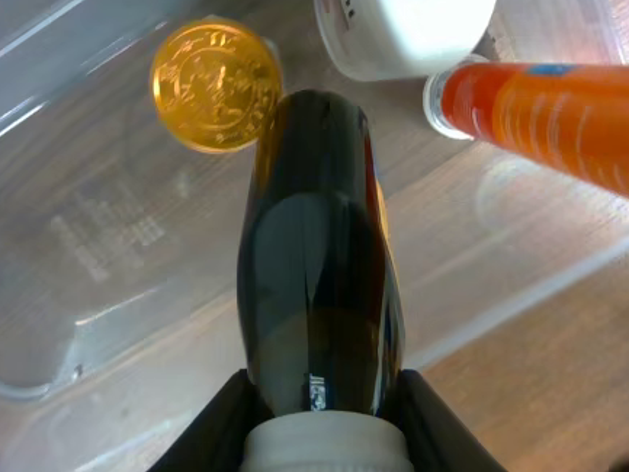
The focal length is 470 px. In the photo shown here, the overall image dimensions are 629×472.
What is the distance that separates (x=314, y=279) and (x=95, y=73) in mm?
159

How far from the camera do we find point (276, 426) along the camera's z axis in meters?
0.073

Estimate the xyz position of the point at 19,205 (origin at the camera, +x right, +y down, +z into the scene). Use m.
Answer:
(-0.130, -0.014, 0.211)

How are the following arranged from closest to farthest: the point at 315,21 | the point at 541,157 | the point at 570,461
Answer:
1. the point at 541,157
2. the point at 315,21
3. the point at 570,461

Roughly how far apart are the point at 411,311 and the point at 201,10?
167 millimetres

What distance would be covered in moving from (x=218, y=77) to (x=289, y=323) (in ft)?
0.284

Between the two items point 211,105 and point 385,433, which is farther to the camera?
point 211,105

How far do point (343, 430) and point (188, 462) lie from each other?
23mm

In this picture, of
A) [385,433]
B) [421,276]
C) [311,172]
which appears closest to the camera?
[385,433]

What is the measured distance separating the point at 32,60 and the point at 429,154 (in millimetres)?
170

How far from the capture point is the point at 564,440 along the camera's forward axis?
27.3cm

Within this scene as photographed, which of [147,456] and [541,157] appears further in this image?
[147,456]

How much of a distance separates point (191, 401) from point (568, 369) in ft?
0.675

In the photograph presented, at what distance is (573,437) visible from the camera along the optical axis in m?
0.273

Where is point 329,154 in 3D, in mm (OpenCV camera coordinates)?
(3, -17, 101)

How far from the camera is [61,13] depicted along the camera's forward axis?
0.609 ft

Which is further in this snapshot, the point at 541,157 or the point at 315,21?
the point at 315,21

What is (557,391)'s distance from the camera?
0.260m

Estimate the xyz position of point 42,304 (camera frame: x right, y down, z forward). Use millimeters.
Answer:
(-128, 32, 227)

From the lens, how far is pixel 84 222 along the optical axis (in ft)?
0.704

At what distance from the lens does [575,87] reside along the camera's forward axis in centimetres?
10.6

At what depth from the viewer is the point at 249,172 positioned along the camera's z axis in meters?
0.210

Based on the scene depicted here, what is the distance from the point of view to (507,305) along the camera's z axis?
23.9cm
